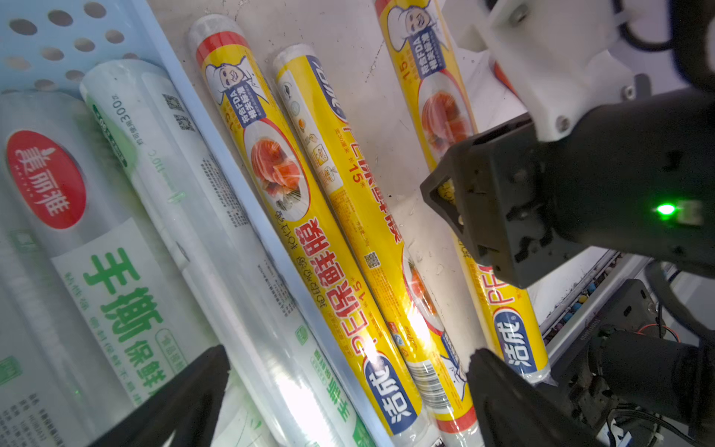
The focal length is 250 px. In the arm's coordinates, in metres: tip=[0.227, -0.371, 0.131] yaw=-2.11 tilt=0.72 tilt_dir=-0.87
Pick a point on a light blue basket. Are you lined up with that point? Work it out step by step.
Light blue basket: pixel (58, 38)
Where the gripper would land if lowered straight down: (336, 341)
Error right in the picture ≈ -0.143 m
Error up in the picture ≈ 0.141 m
Picture right, in the arm's axes = (cos(yaw), sin(yaw)) = (cos(-2.11), sin(-2.11)) = (-0.513, -0.858)
Picture up, in the arm's axes = (-sin(yaw), cos(yaw)) = (0.858, -0.513)
Move = error right × picture right + error up × picture up = -0.143 × (-0.513, -0.858) + 0.141 × (0.858, -0.513) = (0.194, 0.050) m
Goal = tip + move = (0.227, -0.371) + (0.194, 0.050) = (0.421, -0.321) m
Length of the move = √(0.194² + 0.050²) = 0.200 m
Lined up (within 0.02 m)? 0.200 ≥ 0.02, so no
